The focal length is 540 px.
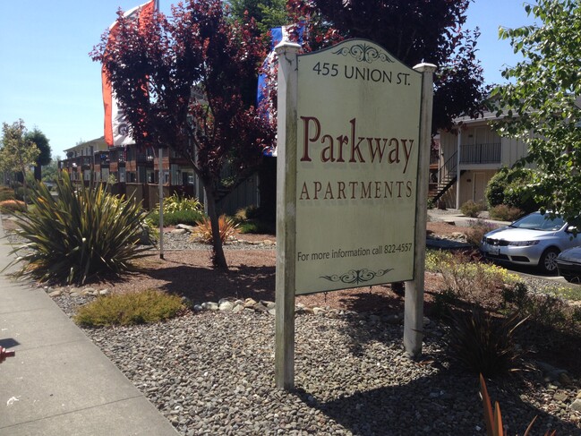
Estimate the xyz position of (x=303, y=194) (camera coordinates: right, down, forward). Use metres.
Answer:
(0.12, -0.20, 4.66)

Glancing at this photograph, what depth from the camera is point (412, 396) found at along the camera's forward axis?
4.57 metres

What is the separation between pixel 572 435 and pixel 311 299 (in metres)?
4.12

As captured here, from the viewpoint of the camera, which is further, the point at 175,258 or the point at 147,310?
the point at 175,258

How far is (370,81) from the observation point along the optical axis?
5.02m

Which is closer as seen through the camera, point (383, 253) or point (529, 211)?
point (383, 253)

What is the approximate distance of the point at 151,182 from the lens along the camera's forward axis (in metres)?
46.0

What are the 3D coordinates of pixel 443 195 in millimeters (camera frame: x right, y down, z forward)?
(9327, -1364, 32836)

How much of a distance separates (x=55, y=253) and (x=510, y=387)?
26.0 ft

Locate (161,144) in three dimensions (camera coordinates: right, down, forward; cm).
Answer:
(-246, -140, 1028)

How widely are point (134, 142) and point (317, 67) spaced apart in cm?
727

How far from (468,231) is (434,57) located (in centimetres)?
1061

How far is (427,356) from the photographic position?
5460 mm

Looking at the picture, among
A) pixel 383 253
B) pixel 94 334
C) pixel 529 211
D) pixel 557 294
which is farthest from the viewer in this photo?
pixel 529 211

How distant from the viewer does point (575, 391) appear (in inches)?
188

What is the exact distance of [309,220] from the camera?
185 inches

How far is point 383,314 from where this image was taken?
6.79 m

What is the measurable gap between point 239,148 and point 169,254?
11.9ft

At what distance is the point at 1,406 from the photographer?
4.34 meters

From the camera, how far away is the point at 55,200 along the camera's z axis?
10.7 metres

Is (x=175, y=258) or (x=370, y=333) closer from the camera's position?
(x=370, y=333)

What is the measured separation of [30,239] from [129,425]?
713 centimetres

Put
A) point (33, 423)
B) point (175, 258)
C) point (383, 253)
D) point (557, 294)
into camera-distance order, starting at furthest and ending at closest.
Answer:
point (175, 258)
point (557, 294)
point (383, 253)
point (33, 423)
